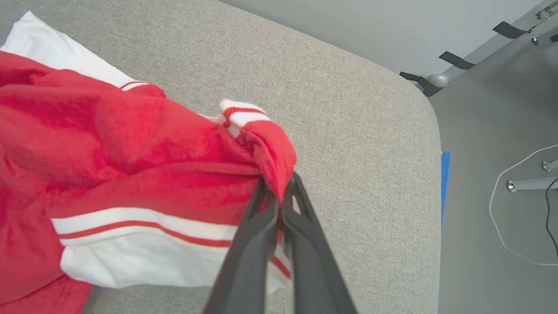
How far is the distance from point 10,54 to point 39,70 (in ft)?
0.089

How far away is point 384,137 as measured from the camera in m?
0.334

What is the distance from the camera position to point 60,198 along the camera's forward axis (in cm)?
16.2

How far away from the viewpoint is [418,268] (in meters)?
0.302

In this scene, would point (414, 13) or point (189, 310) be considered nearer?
point (189, 310)

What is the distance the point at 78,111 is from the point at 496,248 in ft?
3.730

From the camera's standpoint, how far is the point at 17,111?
0.159 metres

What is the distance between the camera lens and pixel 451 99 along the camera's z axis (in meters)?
1.038

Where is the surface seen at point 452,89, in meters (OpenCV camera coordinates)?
(0.658, -0.254, 1.050)

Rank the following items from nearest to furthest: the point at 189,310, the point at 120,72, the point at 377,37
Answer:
the point at 189,310
the point at 120,72
the point at 377,37

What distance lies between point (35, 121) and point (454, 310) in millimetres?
1005

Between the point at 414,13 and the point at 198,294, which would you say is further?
the point at 414,13

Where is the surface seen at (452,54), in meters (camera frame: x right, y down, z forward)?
(0.324, -0.191, 0.514)

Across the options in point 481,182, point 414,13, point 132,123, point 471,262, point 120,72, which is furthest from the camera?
point 481,182

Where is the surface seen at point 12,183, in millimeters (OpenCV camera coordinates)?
(-164, 16, 158)

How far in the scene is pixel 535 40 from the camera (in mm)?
1270

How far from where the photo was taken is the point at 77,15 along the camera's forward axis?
25.9 cm

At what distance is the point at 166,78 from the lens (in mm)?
266

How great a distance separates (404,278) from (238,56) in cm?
29.7

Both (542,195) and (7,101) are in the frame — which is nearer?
(7,101)

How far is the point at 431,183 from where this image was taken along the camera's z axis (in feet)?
1.129

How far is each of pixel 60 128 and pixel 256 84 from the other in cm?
18.5

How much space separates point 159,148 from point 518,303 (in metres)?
1.156
